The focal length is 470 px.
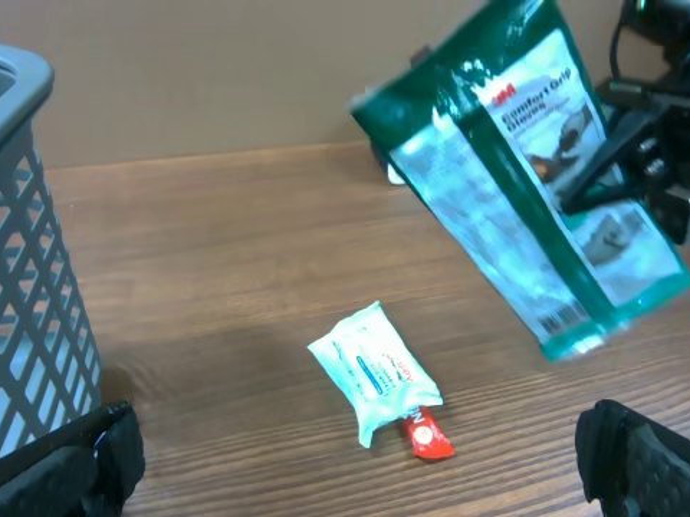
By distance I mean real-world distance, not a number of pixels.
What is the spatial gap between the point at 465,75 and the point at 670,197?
19.3cm

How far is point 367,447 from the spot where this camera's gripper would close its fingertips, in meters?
0.318

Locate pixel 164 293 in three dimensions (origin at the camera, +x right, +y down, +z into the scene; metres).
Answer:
(-0.198, 0.039, 0.522)

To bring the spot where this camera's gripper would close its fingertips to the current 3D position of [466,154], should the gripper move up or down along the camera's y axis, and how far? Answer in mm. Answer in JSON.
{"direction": "up", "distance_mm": 104}

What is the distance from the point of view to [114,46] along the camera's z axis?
2.072 feet

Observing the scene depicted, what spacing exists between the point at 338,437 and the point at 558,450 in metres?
0.190

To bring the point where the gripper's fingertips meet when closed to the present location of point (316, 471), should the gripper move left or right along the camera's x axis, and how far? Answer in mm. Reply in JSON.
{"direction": "left", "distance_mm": 26}

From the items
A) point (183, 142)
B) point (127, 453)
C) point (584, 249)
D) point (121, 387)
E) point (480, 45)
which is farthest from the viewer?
point (183, 142)

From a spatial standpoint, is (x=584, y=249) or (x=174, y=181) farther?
(x=174, y=181)

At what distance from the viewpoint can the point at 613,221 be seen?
1.115 ft

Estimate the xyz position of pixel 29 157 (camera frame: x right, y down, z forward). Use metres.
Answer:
(-0.181, -0.058, 0.275)

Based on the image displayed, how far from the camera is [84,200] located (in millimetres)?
653

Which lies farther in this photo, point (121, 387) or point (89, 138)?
point (89, 138)

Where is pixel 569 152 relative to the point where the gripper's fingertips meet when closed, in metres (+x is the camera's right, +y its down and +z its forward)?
(0.149, -0.106, 0.214)

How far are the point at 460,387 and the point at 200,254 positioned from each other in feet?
1.115

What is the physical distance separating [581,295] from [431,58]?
0.225 meters

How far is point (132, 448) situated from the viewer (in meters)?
0.096

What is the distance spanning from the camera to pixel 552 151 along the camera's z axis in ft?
1.008

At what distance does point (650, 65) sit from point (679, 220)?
69.3cm

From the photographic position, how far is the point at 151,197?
0.660 meters

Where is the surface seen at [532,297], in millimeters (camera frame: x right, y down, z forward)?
(153, 32, 373)

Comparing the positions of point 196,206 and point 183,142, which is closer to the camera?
point 196,206

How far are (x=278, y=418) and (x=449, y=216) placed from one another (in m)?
0.229

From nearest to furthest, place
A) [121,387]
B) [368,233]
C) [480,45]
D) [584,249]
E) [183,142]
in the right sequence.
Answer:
[480,45], [584,249], [121,387], [368,233], [183,142]

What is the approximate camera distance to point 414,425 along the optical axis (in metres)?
0.397

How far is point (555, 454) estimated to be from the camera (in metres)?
0.387

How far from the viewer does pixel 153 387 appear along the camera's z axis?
1.418ft
